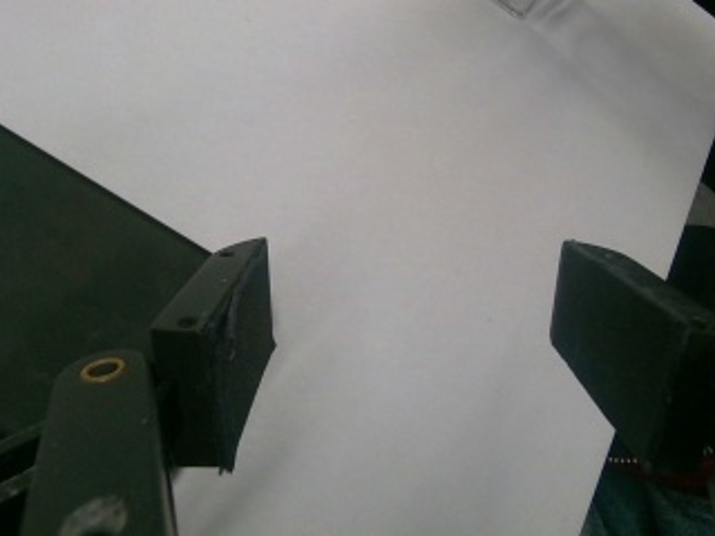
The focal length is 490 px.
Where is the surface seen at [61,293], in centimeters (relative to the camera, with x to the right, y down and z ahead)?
(-8.8, 0.8, 14.5)

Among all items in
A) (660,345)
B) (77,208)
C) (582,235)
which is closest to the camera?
(660,345)

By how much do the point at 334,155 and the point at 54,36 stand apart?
0.123 metres

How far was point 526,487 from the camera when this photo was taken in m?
0.175

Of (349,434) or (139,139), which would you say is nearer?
(349,434)

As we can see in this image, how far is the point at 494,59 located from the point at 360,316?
20.1cm

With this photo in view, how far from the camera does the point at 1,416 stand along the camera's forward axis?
0.126 metres

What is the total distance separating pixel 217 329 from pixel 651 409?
6.9cm

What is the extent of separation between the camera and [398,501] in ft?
0.521

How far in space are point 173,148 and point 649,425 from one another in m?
0.181

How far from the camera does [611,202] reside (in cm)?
26.9

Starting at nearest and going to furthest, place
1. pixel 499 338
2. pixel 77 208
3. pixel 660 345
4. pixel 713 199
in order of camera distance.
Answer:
pixel 660 345, pixel 77 208, pixel 499 338, pixel 713 199

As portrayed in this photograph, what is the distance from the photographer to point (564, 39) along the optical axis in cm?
33.4

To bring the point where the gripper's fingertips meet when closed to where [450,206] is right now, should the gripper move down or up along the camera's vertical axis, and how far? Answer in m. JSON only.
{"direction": "up", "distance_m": 0.031}

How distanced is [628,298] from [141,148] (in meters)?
0.175

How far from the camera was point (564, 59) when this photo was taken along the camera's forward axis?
1.057ft

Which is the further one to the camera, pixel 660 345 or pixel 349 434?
pixel 349 434

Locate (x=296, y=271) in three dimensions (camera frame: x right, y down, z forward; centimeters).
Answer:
(-2.3, 0.1, 18.5)

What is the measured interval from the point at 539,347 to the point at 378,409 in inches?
3.18

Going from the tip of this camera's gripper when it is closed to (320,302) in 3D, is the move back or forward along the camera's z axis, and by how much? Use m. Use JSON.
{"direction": "forward", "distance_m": 0.071}

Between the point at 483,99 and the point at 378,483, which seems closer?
the point at 378,483

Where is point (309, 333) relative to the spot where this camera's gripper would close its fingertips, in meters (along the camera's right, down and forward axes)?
(-0.029, 0.022, 0.064)

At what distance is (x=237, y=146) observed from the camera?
0.665 ft

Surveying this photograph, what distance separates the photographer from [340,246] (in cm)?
19.7

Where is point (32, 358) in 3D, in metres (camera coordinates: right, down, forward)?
(-0.090, 0.025, 0.135)

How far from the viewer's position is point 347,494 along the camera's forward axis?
154 mm

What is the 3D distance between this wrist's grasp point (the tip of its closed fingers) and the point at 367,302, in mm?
78
